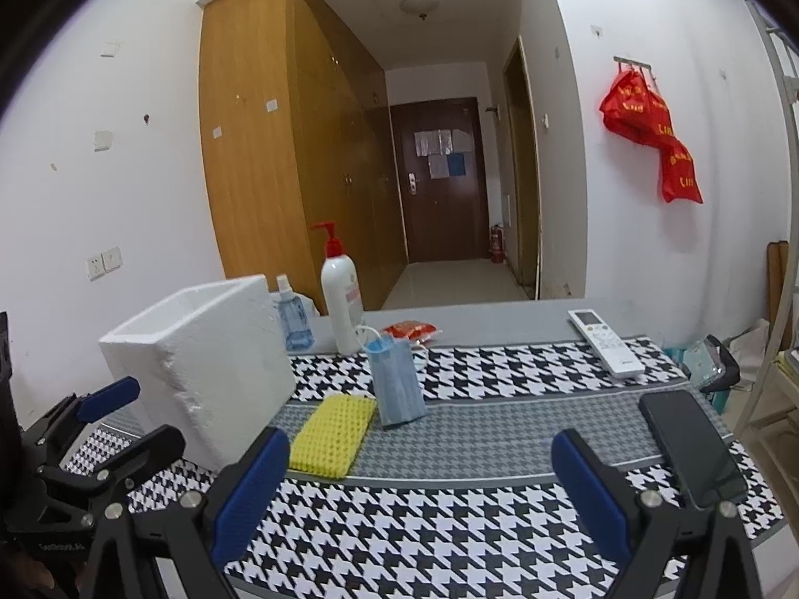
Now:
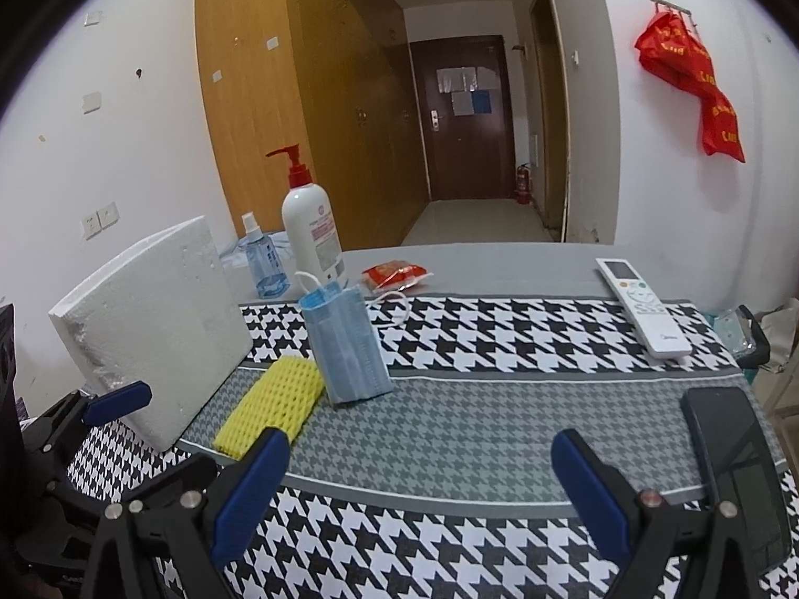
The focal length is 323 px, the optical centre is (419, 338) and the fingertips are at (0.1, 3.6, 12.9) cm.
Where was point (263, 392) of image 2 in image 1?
[324, 420]
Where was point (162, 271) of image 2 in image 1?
[234, 318]
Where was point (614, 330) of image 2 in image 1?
[585, 363]
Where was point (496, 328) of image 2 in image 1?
[495, 368]
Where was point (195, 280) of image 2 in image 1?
[259, 327]
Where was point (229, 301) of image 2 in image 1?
[282, 348]
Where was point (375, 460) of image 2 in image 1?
[425, 460]
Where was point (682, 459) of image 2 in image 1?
[643, 440]
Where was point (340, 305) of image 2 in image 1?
[396, 350]
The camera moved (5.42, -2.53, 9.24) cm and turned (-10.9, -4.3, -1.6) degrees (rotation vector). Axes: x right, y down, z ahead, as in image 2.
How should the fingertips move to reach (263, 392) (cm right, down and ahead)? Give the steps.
Same point in image 1: (324, 420)
Lens distortion: too large to triangulate
Estimated depth ~ 25.2 cm
Right of the camera ~ -13.4 cm
Down from the camera ~ 4.7 cm
Offset = (right, down, depth) - fingertips = (-13.4, 4.7, 25.2) - (0.1, 3.6, 12.9) = (-13.5, 1.1, 12.3) cm
Would closing now pinch that exact spot? no
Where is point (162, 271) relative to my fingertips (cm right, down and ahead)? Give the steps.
Same point in image 1: (234, 318)
Lens distortion: too large to triangulate
Estimated depth ~ 20.8 cm
Right of the camera ~ -22.2 cm
Down from the camera ~ -5.8 cm
Offset = (right, down, depth) - fingertips = (-22.2, -5.8, 20.8) - (0.1, 3.6, 12.9) = (-22.3, -9.4, 7.9) cm
Would closing now pinch that exact spot? no
